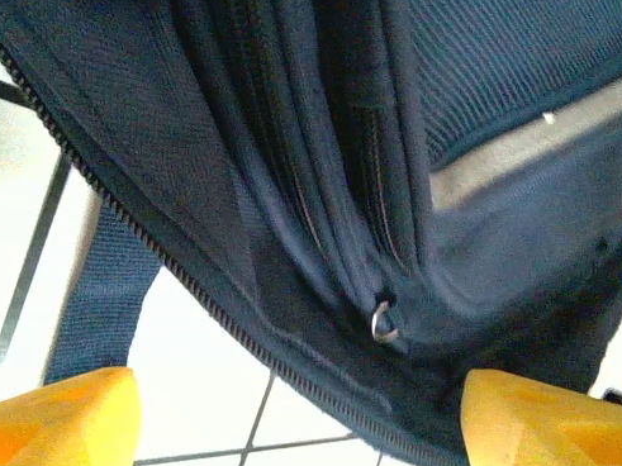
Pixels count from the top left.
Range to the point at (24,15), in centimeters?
That's 8.2 cm.
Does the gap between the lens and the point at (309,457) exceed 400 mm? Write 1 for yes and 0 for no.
0
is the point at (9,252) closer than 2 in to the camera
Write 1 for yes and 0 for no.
0
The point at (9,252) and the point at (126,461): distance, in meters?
Roughly 0.063 m in a straight line.
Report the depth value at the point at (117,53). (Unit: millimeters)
It's about 92 mm away.
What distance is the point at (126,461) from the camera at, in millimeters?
Its depth is about 89 mm.
